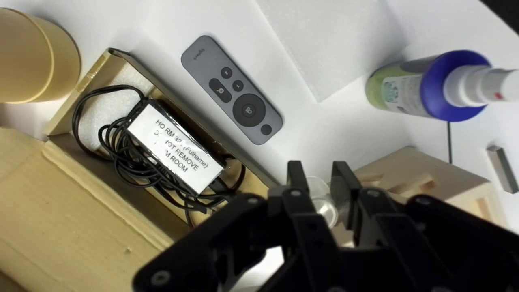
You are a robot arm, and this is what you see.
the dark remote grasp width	4.6 cm
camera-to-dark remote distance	34.3 cm
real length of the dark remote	13.8 cm
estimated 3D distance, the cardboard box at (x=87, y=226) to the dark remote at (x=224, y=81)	21.8 cm
